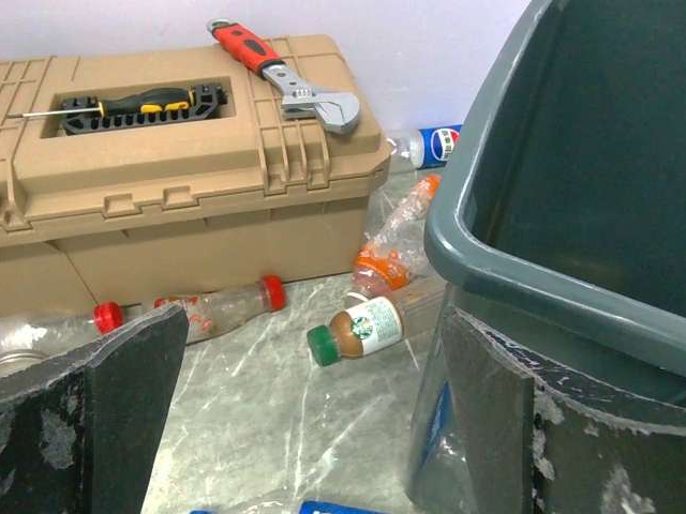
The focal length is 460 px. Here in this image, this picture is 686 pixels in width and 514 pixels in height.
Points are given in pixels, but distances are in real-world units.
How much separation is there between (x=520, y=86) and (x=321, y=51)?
0.307 metres

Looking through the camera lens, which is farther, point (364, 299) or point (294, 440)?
point (364, 299)

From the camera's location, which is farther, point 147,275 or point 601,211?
point 147,275

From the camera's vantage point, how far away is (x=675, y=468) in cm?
5.1

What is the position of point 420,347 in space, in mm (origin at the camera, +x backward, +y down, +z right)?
(-513, 100, 85)

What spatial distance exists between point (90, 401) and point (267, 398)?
1.303ft

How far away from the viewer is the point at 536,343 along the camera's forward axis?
16.5 centimetres

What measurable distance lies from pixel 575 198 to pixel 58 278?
51.0 centimetres

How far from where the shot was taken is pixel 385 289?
523mm

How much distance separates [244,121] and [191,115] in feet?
0.174

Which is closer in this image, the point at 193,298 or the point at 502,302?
the point at 502,302

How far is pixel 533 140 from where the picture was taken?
40.9cm

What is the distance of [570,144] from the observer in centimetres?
40.1

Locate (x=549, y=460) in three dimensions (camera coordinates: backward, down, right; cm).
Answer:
(-7.6, 3.3, 3.4)

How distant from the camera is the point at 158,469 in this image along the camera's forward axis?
418 mm

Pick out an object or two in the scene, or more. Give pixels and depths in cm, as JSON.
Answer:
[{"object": "screwdriver", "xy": [124, 104], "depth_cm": 42.1}, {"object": "bin", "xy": [564, 289], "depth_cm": 13.3}, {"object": "red wrench", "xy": [280, 75], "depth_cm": 44.5}]

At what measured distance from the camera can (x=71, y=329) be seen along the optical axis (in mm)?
469

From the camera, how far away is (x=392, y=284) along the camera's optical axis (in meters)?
0.524
